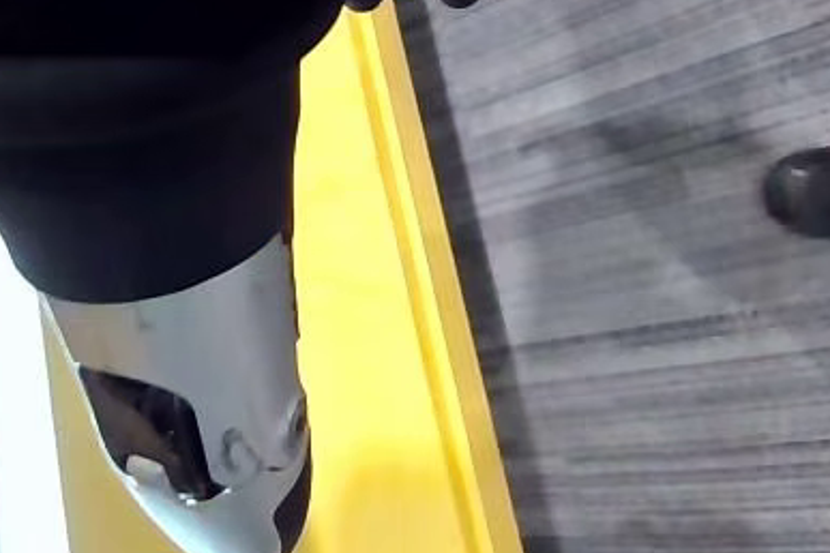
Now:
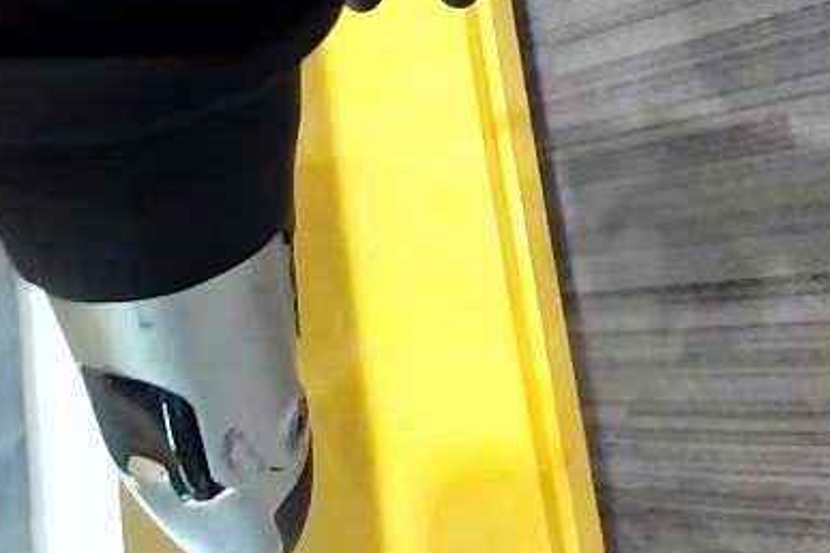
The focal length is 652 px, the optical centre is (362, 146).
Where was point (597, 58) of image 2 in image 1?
[508, 121]
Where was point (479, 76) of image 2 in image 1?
[385, 160]
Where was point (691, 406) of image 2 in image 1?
[622, 451]
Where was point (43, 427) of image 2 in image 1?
[3, 521]
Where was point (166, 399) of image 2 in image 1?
on the gripper
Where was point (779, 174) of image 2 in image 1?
[679, 223]
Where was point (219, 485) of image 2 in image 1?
on the gripper
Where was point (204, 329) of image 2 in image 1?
on the gripper
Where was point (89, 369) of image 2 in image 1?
on the gripper
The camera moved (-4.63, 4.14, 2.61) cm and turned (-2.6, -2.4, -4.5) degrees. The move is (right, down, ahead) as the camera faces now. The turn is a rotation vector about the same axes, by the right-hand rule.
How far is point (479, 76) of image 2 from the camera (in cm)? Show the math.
Same point in image 1: (385, 160)
Lens distortion: small
With the camera's turn undone = (385, 160) rotated by (2.6, 2.4, 4.5) degrees = (412, 133)
Parallax in x = 412 - 479 = -67 px
Pixels from centre = 412 - 362 = 50 px
Depth = (focal length * move right - pixels from centre * move ahead) / parallax = (652 * (-4.63) - 50 * 2.61) / (-67) = (-3018.76 - 130.5) / (-67) = -3149.26 / (-67) = 47.0 cm
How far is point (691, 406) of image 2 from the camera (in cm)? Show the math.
Same point in image 1: (622, 451)
Lens distortion: small
With the camera's turn undone = (622, 451) rotated by (2.6, 2.4, 4.5) degrees = (625, 441)
Parallax in x = 625 - 691 = -66 px
Pixels from centre = 625 - 362 = 263 px
Depth = (focal length * move right - pixels from centre * move ahead) / parallax = (652 * (-4.63) - 263 * 2.61) / (-66) = (-3018.76 - 686.43) / (-66) = -3705.19 / (-66) = 56.1 cm
